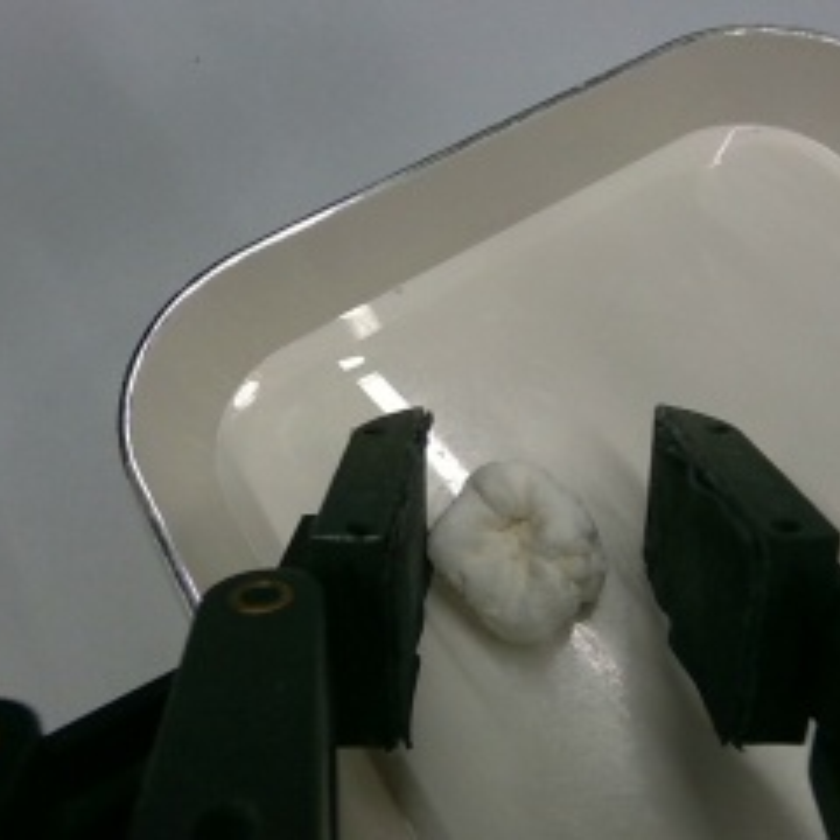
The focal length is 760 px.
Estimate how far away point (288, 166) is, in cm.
16.1
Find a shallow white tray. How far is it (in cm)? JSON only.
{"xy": [750, 239], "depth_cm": 14.2}
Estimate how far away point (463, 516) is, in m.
0.103
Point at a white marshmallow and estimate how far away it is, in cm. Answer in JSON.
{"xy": [516, 537], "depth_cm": 10.0}
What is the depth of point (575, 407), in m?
0.125
